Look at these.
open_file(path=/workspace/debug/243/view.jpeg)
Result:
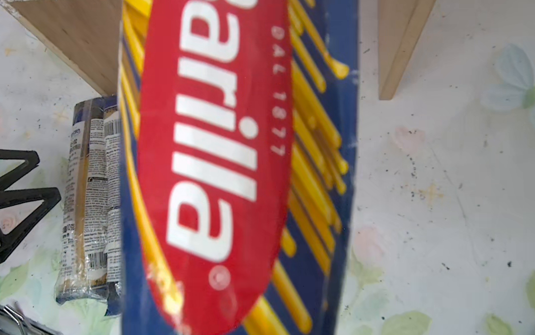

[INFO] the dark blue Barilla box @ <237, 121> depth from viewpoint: 0.062 m
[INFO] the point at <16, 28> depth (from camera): 0.564 m
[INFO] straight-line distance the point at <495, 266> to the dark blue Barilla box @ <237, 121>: 0.414 m
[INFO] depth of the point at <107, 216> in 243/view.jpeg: 0.411 m
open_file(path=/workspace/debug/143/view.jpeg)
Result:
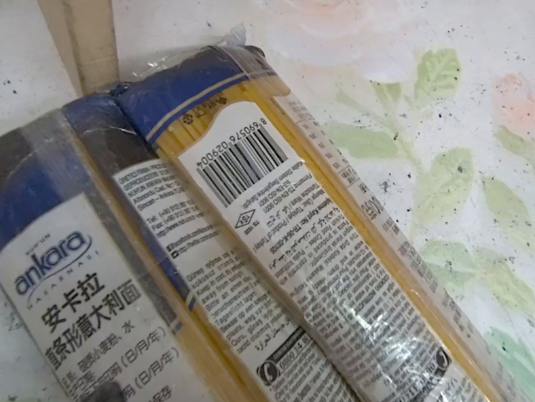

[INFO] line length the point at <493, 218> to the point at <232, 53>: 0.166 m
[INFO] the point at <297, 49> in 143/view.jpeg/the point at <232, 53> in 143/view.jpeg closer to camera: the point at <232, 53> in 143/view.jpeg
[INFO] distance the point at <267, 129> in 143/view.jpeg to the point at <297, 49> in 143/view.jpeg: 0.088 m
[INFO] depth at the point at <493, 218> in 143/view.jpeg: 0.246 m
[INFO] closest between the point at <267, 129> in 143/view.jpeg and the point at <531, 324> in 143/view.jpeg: the point at <267, 129> in 143/view.jpeg
